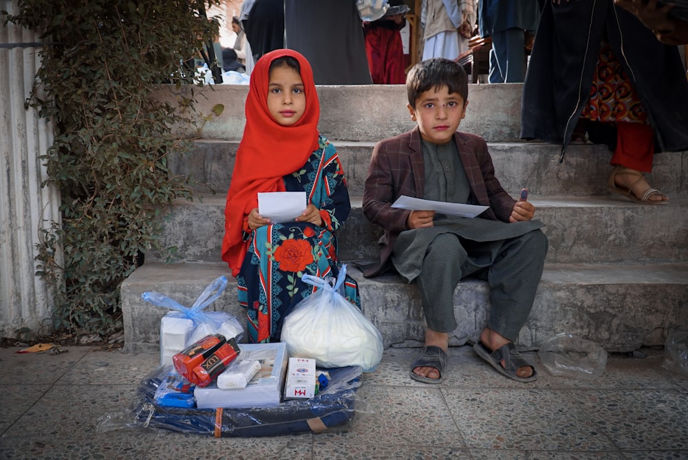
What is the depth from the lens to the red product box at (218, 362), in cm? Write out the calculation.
Edges: (193, 383), (238, 345)
Physical size parallel to the image plane ≈ 19.3 cm
Apparent size = sqrt((238 - 193)^2 + (383 - 345)^2) = 59 px
Focal length ≈ 540 px
Depth = focal length * physical size / apparent size = 540 * 19.3 / 59 = 176.6 cm
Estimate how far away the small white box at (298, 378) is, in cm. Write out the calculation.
Edges: (300, 357), (300, 399)
Physical size parallel to the image plane ≈ 14.1 cm
Apparent size = 399 - 357 = 42 px
Depth = focal length * physical size / apparent size = 540 * 14.1 / 42 = 181.3 cm
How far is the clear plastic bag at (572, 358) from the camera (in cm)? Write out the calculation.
Edges: (538, 351), (606, 361)
Physical size parallel to the image plane ≈ 29.3 cm
Apparent size = sqrt((606 - 538)^2 + (361 - 351)^2) = 69 px
Depth = focal length * physical size / apparent size = 540 * 29.3 / 69 = 229.3 cm
